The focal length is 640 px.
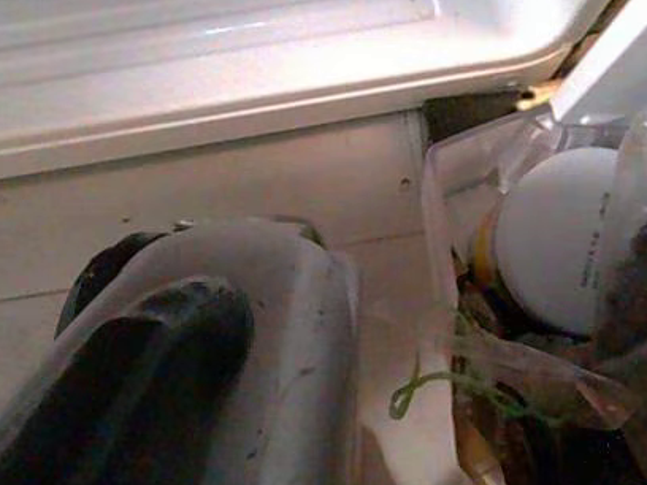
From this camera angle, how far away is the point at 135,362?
0.07 metres

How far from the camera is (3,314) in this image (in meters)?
0.48

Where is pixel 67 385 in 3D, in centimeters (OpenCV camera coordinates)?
(-2.6, 1.5, 7.1)

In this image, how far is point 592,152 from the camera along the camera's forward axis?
0.788 ft

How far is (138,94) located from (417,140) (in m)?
0.18

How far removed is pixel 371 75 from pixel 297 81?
45mm

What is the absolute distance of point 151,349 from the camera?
74 mm

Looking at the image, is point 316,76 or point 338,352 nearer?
point 338,352

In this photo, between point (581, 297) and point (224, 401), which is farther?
point (581, 297)

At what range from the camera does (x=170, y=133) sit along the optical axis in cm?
42.9

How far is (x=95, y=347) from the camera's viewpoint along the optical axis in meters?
0.07

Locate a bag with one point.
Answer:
(636, 298)

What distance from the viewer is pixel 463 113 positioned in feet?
1.42

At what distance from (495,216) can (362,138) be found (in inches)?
8.01

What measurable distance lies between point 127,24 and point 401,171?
19.4 cm

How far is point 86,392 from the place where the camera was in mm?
69

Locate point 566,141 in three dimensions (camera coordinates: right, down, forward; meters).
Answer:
(0.102, -0.042, 0.259)

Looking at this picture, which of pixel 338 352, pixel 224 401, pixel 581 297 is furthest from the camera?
pixel 581 297
